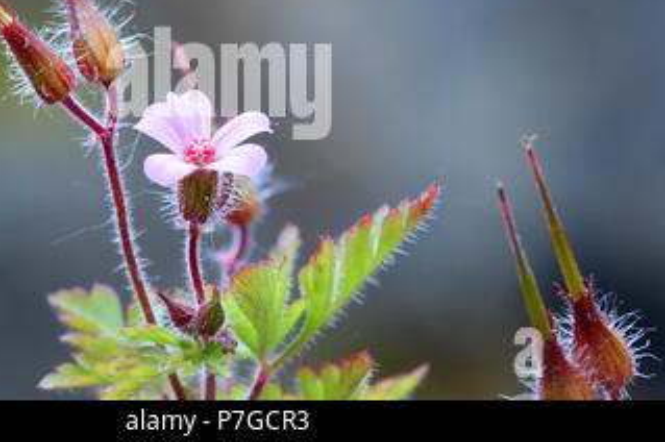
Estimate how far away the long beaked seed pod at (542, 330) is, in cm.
24.1
